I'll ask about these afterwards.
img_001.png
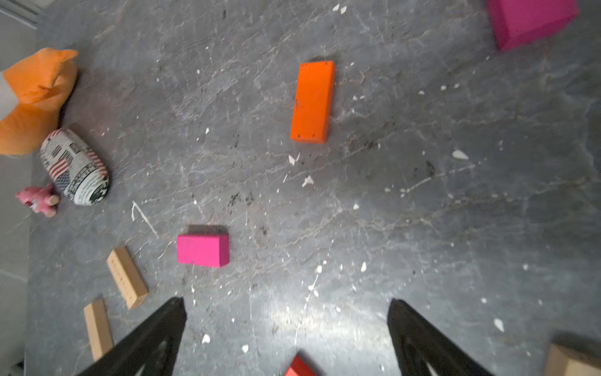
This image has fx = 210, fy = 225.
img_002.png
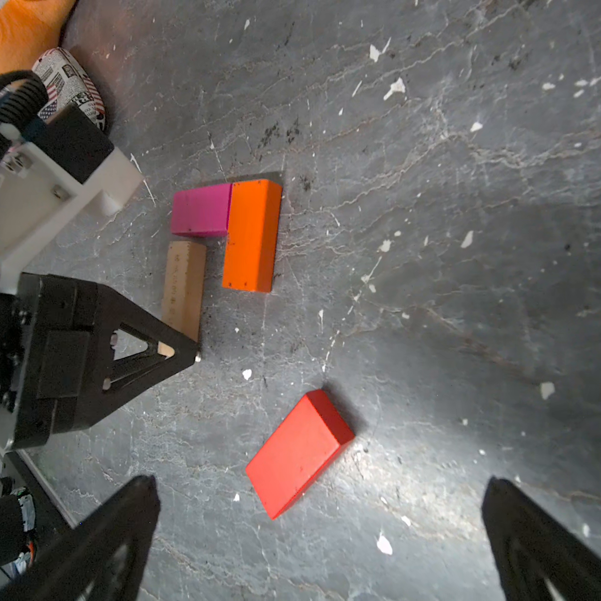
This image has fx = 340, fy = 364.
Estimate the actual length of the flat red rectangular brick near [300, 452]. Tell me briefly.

6.3 cm.

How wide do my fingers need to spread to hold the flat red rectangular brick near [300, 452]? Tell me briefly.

Just about 3.1 cm.

